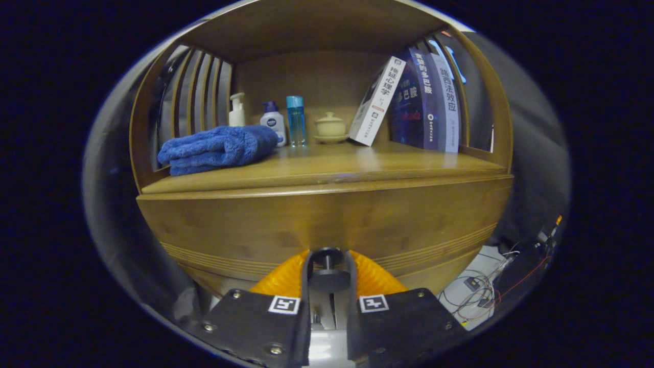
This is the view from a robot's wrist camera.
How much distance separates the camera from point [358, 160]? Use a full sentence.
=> Point [358, 160] appears at a camera distance of 17.5 centimeters.
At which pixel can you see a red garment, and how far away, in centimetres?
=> The camera can't see the red garment from here.
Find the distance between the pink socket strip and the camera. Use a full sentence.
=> I can't spot any pink socket strip.
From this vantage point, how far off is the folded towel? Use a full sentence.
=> In this image, the depth of the folded towel is roughly 16.7 centimeters.
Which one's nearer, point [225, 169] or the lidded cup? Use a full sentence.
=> In the depth comparison of point [225, 169] and the lidded cup, the closer one is point [225, 169].
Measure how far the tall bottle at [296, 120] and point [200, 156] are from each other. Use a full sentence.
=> A string stretched from the tall bottle at [296, 120] to point [200, 156] would measure 24.8 centimeters.
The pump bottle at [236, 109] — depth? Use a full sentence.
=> The range from the camera to the pump bottle at [236, 109] is 33.2 centimeters.
